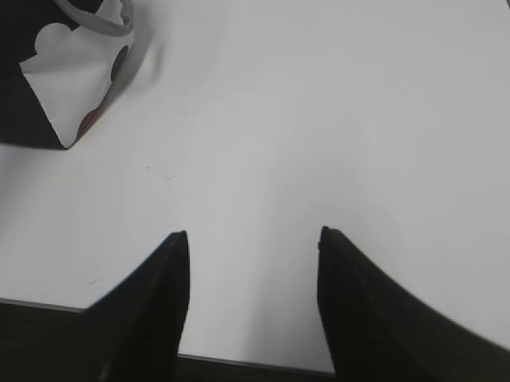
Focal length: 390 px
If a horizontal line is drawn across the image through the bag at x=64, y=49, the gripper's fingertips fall below it.
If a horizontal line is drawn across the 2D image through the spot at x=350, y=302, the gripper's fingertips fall above it.
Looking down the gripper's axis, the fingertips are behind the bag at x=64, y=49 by 31.7 centimeters.
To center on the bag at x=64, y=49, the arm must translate left.
